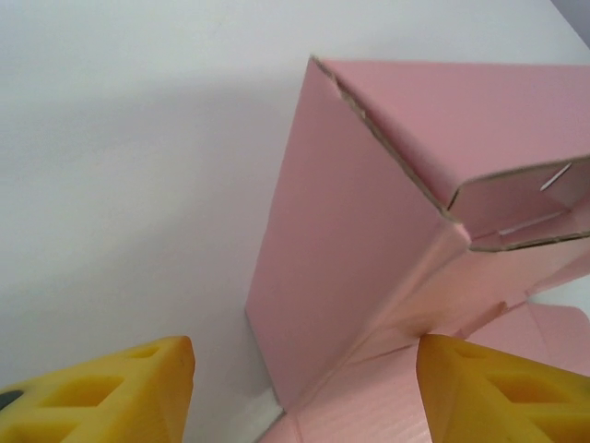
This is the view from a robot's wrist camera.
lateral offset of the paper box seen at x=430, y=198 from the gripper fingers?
1.7 centimeters to the right.
